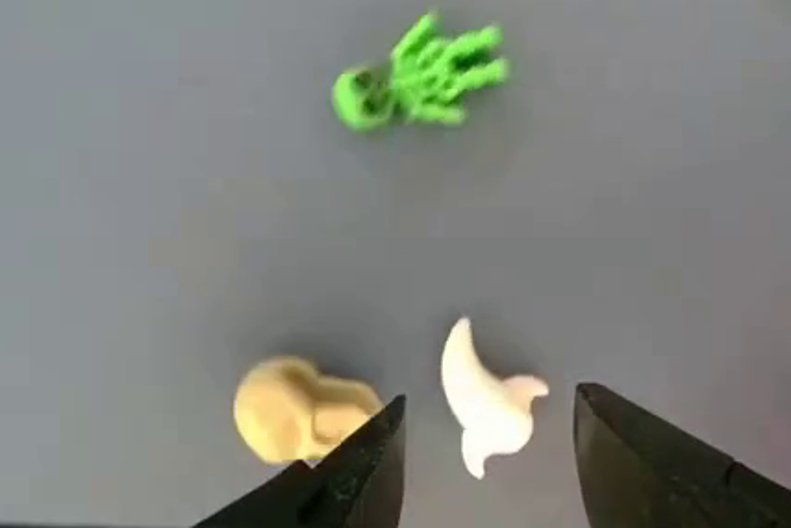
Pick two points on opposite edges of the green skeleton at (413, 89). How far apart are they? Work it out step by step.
Real size ≈ 3.4 cm
Endpoints: (357, 129), (499, 29)
Size in pixels = √((499 − 357)² + (129 − 29)²) = 174 px
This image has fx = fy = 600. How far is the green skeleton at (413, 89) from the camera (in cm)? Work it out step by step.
Depth = focal length × real size / size in pixels = 600 × 3.4 / 174 = 11.7 cm
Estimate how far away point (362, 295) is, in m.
0.137
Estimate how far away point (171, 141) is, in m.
0.125
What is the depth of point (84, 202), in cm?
12.7
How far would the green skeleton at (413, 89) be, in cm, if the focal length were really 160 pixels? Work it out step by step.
Depth = focal length × real size / size in pixels = 160 × 3.4 / 174 = 3.1 cm
